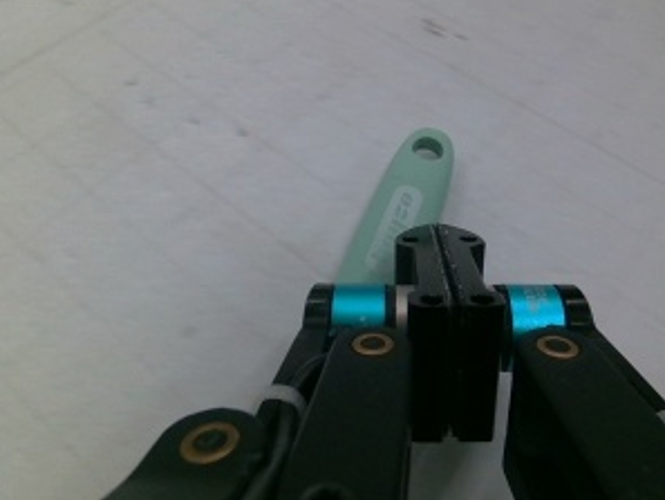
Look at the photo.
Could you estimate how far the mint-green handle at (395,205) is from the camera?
10.7 cm from the camera.
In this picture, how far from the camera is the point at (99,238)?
It's roughly 12.5 cm from the lens.
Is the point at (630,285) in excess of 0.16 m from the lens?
No.
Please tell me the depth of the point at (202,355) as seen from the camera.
10.9 cm or so.
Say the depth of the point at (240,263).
It's roughly 12.0 cm from the lens.
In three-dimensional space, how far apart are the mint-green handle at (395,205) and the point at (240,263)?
They're about 4.0 cm apart.
